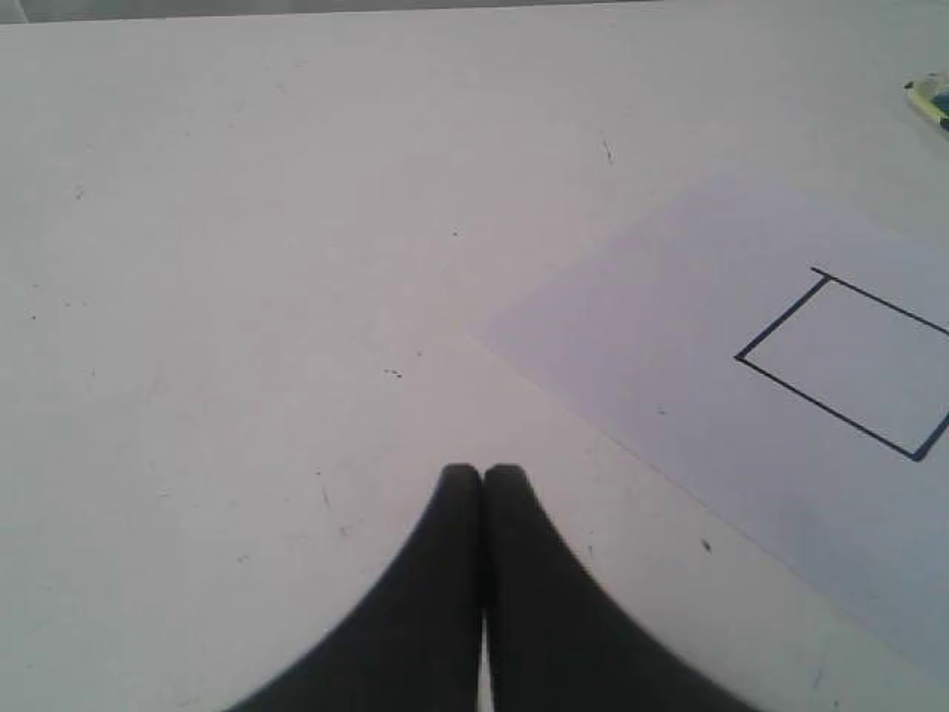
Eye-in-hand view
Q: What distance along the pointing axis separates the jaws from the square located at (853, 364)? Reply in plain English.
A: Ignoring sideways offset, the square located at (853, 364) is ahead of the fingertips along the tool axis by 19.2 cm.
Q: Left or right: where is the square located at (853, 364) relative to the jaws? Reply in plain English.
A: Measured against the claw, the square located at (853, 364) lies right.
